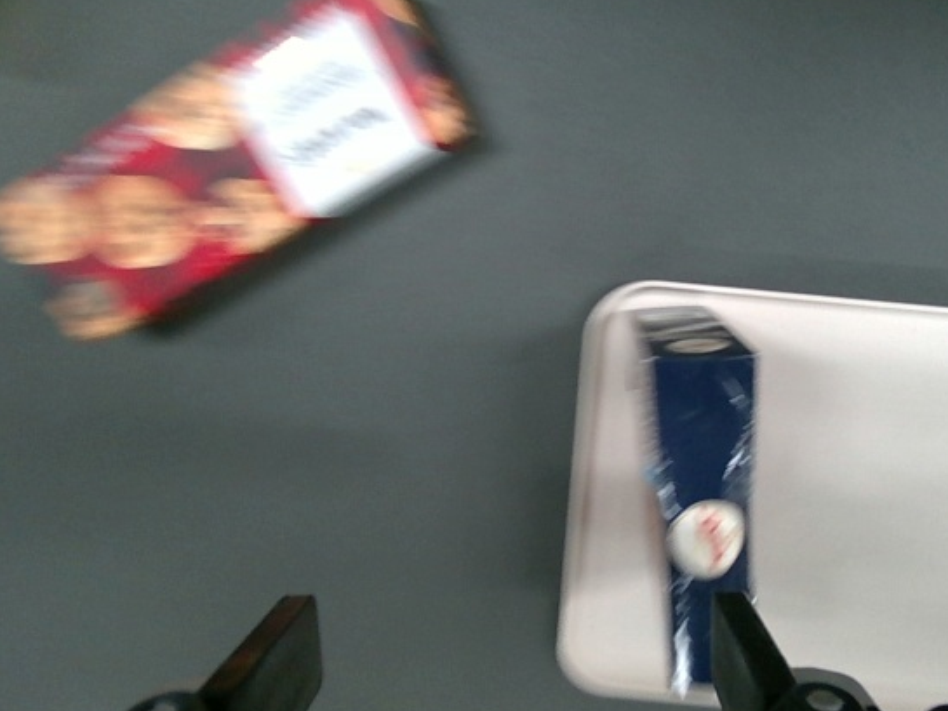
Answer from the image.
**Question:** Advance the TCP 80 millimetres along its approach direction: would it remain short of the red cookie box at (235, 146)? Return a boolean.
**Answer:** true

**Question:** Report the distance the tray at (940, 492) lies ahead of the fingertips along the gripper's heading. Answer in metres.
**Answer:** Approx. 0.200 metres.

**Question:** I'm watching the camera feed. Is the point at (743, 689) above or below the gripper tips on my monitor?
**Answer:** The point at (743, 689) appears below the gripper tips in the image.

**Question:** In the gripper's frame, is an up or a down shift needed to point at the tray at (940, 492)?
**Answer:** Move down.

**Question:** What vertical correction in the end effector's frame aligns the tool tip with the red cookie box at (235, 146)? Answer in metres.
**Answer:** Go 0.134 metres up.

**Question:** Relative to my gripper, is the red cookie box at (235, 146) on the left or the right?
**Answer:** I'd say left.

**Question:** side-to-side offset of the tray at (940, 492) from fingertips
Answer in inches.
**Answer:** Should be 8.8 inches right.

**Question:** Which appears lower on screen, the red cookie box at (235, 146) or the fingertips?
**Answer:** In the photo, the fingertips appear lower than the red cookie box at (235, 146).

